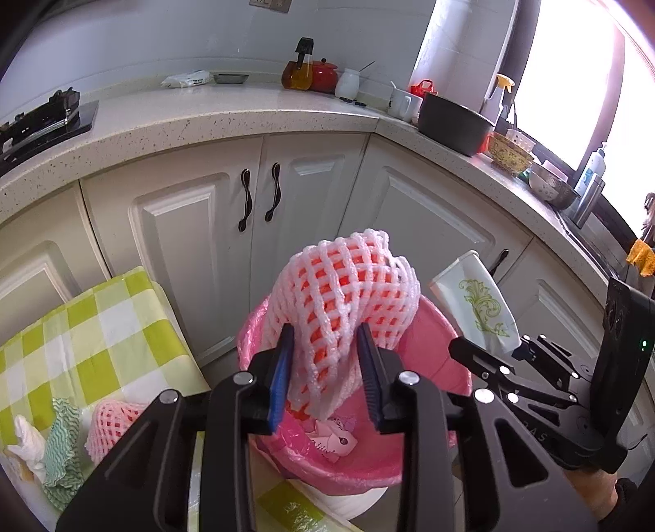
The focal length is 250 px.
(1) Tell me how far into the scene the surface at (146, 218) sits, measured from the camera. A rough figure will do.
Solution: Approx. 299 millimeters
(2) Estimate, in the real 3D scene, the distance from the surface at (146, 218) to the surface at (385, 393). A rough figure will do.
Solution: Approx. 380 millimeters
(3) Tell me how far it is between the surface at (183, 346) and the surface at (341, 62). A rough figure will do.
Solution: Approx. 977 millimeters
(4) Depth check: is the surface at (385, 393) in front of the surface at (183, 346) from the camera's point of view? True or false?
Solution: True
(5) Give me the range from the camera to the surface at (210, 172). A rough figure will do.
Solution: Approx. 337 millimeters
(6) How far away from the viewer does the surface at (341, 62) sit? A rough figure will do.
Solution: Approx. 692 millimeters
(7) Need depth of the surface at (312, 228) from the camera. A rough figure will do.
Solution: Approx. 662 millimeters
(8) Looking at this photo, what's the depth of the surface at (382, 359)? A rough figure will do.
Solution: Approx. 93 millimeters
